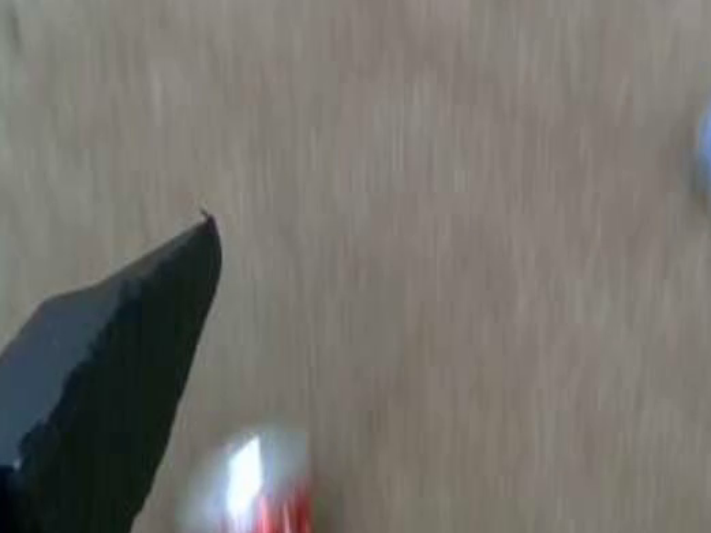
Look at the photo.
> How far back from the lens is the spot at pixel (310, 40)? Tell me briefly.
About 36.8 cm.
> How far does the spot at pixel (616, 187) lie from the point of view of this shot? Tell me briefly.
Roughly 35.5 cm from the viewpoint.
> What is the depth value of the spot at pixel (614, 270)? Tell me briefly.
33.8 cm.
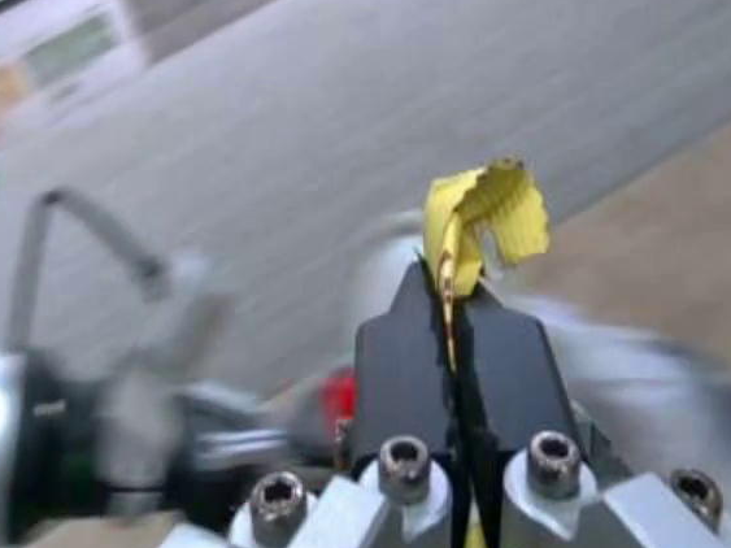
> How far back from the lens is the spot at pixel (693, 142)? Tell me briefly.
About 106.4 cm.
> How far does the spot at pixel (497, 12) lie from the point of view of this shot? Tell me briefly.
Roughly 181.1 cm from the viewpoint.
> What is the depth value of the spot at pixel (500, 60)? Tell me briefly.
157.9 cm.
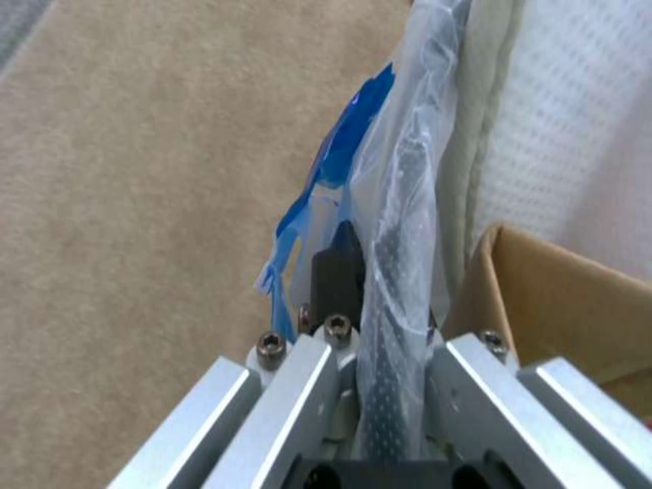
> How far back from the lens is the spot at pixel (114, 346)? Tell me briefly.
About 35.8 cm.
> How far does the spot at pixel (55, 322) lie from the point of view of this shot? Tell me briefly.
Roughly 35.3 cm from the viewpoint.
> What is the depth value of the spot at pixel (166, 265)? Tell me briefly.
39.8 cm.
